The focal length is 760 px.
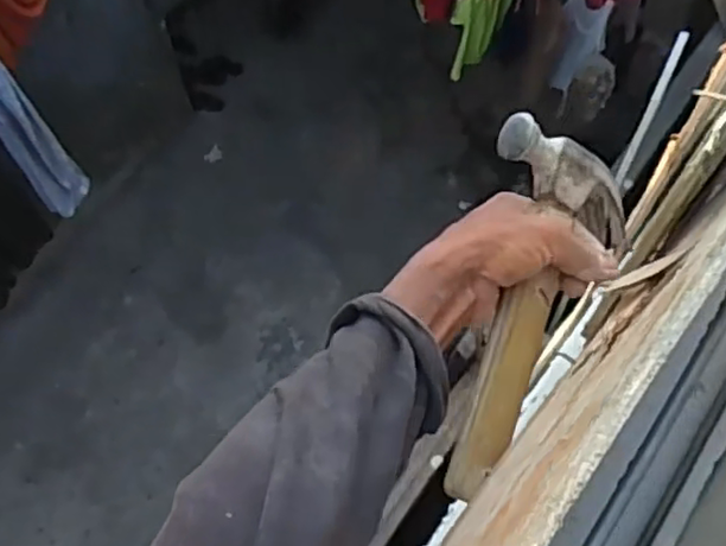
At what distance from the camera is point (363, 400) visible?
0.390 metres

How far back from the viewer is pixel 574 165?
52.9 centimetres

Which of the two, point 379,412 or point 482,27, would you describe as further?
point 482,27

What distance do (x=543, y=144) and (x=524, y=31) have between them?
2.095 metres

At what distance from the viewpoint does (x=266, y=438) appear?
0.358m

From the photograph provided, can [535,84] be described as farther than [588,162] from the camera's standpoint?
Yes

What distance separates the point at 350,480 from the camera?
0.360m

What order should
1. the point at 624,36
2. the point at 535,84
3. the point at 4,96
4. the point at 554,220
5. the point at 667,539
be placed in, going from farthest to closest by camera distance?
the point at 535,84 → the point at 624,36 → the point at 4,96 → the point at 554,220 → the point at 667,539

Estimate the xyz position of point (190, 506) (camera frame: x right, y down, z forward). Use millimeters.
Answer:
(-77, 104, 339)

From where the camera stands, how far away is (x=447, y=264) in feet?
1.536

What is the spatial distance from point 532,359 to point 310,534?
0.762 ft

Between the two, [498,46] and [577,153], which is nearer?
[577,153]

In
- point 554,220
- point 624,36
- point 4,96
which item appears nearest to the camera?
point 554,220

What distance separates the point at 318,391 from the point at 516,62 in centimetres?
234.3

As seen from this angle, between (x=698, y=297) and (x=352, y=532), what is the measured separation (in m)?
0.194

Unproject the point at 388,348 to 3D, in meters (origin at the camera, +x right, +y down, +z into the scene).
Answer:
(0.014, 0.042, 0.420)

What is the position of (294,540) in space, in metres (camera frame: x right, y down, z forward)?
(-0.029, 0.113, 0.321)

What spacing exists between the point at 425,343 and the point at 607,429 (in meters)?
0.195

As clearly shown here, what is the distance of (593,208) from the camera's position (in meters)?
0.560

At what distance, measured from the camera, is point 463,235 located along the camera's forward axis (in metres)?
0.479

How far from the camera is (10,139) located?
195.7 cm

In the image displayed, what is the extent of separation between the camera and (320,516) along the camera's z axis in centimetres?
33.7

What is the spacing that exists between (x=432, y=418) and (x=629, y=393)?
0.210 meters
